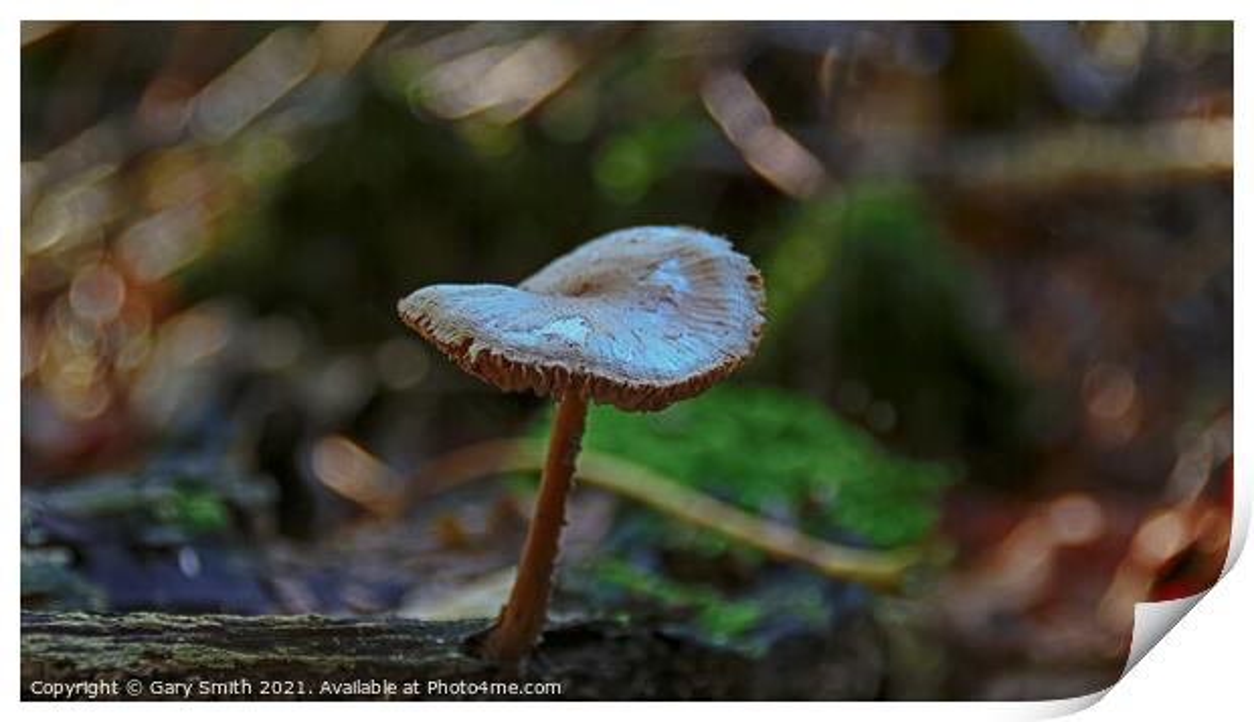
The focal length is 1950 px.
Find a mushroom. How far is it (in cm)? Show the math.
Position in the image: (597, 356)
Edges: (484, 652), (682, 231)
Apparent size = √((682 - 484)² + (652 - 231)²) = 465 px
Actual size ≈ 5.0 cm
Distance from the camera = focal length · actual size / apparent size = 1950 · 5.0 / 465 = 21.0 cm
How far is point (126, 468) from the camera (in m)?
0.259
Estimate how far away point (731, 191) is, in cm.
26.2
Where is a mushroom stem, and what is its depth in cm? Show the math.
Position in the image: (541, 538)
Edges: (508, 662), (577, 393)
Apparent size = √((577 - 508)² + (662 - 393)²) = 278 px
Actual size ≈ 3.3 cm
Distance from the camera = focal length · actual size / apparent size = 1950 · 3.3 / 278 = 23.1 cm
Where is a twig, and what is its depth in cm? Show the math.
Position in the image: (668, 504)
Edges: (429, 464), (911, 565)
Apparent size = √((911 - 429)² + (565 - 464)²) = 492 px
Actual size ≈ 6.7 cm
Distance from the camera = focal length · actual size / apparent size = 1950 · 6.7 / 492 = 26.6 cm
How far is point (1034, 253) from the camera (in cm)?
25.9
